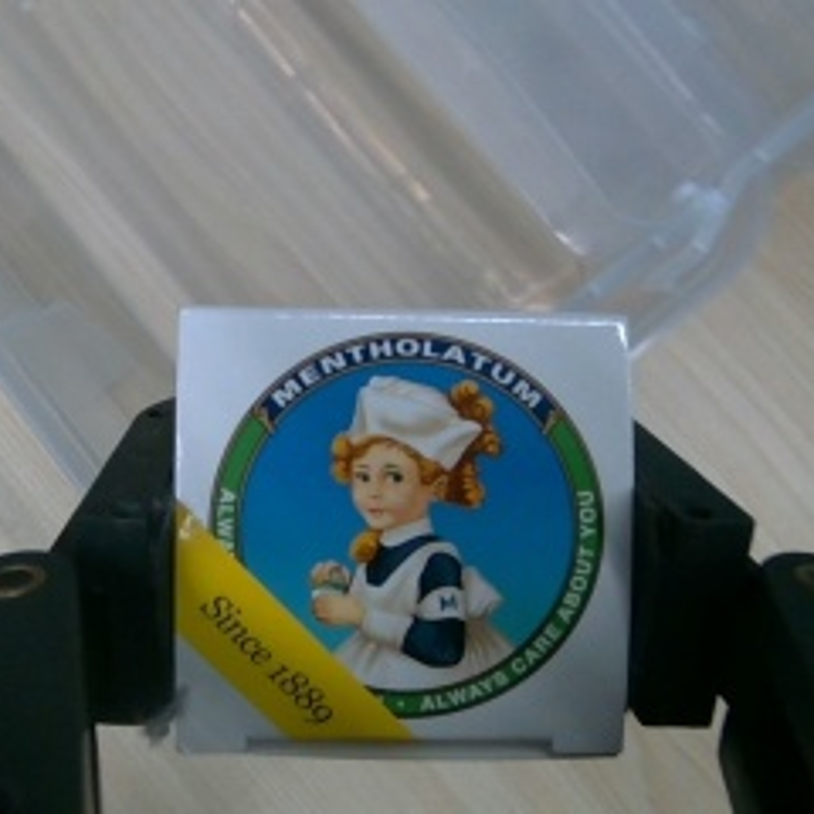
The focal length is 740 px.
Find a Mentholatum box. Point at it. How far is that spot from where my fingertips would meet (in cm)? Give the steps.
Where the fingertips would meet: pixel (372, 449), depth ≈ 11.2 cm
Mentholatum box: pixel (401, 442), depth ≈ 7.8 cm
Forward = object depth - fingertip depth = 7.8 - 11.2 = -3.4 cm
Right of the fingertips ≈ 0.0 cm
Down from the fingertips ≈ -0.3 cm
Total distance = sqrt(forward^2 + right^2 + down^2) = sqrt((-3.4)^2 + 0.0^2 + (-0.3)^2) = 3.4 cm
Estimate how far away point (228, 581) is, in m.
0.078
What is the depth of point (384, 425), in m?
0.078
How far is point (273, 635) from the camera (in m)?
0.077
